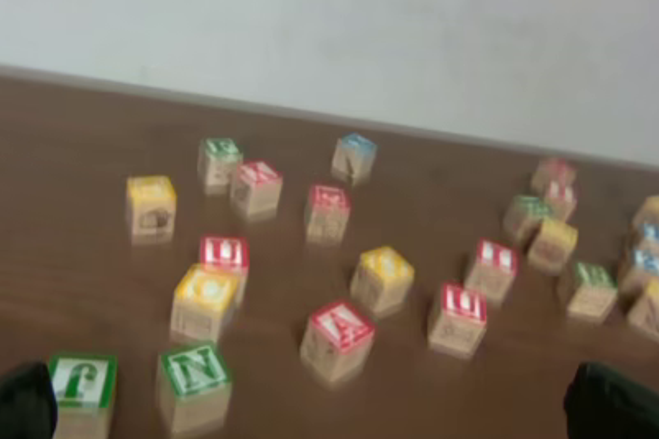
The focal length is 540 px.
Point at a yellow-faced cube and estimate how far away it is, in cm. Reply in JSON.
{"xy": [150, 189], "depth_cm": 38.1}
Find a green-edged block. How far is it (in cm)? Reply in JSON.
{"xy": [81, 370], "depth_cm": 24.9}
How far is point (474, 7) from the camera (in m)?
0.59
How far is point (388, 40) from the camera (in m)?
0.61
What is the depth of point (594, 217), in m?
0.57
